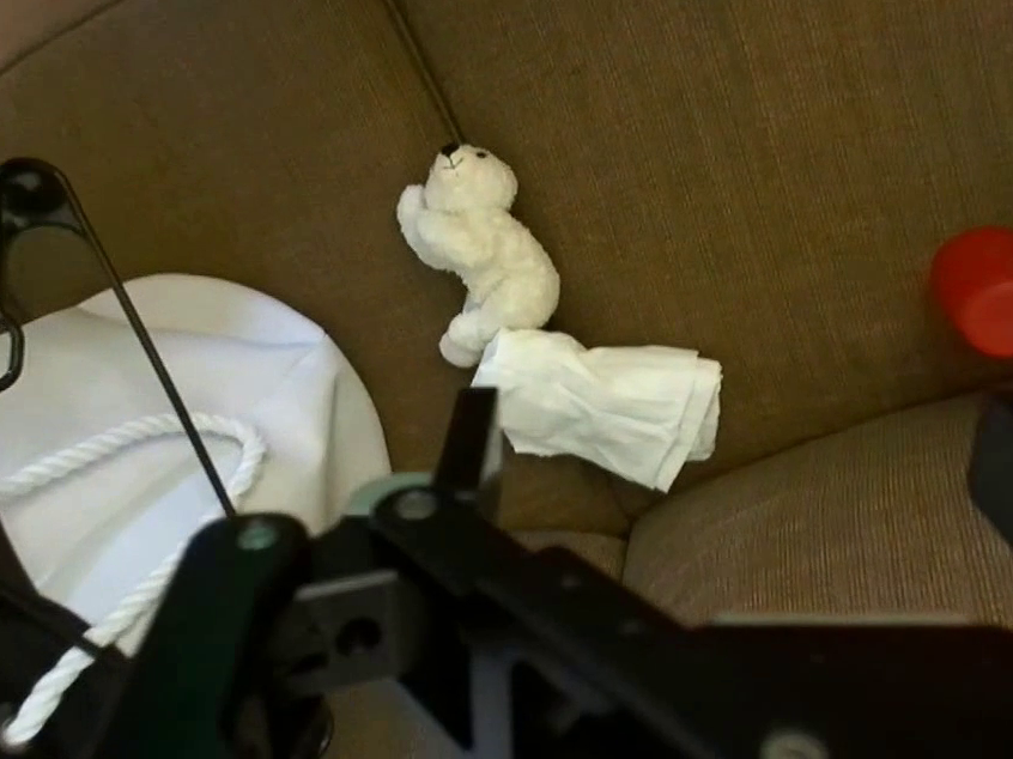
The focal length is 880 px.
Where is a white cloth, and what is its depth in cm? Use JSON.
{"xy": [616, 407], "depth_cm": 71.2}
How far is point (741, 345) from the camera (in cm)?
71.6
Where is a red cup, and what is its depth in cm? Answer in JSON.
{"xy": [988, 281], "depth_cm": 56.8}
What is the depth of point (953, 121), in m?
0.608
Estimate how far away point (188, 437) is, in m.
0.591
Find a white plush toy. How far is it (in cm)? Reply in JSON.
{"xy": [461, 230], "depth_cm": 69.4}
